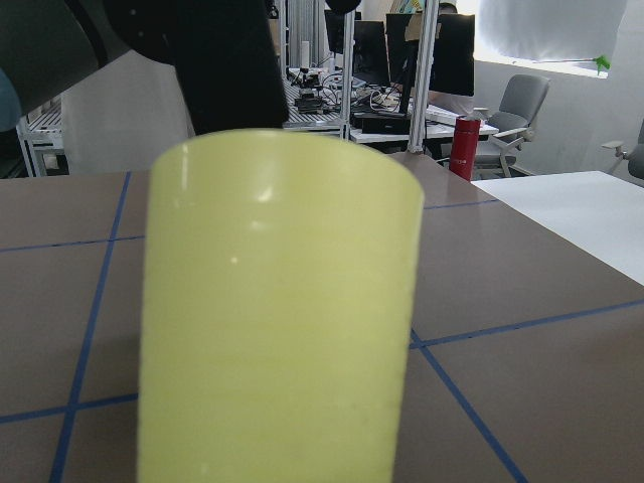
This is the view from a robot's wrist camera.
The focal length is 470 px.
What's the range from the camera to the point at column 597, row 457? ~43.6 centimeters
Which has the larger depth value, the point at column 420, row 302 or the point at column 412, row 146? the point at column 412, row 146
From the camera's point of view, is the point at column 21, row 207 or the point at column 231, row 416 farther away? the point at column 21, row 207
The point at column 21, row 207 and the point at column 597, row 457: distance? ~104.5 centimeters
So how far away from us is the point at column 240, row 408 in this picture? ~10.4 centimeters
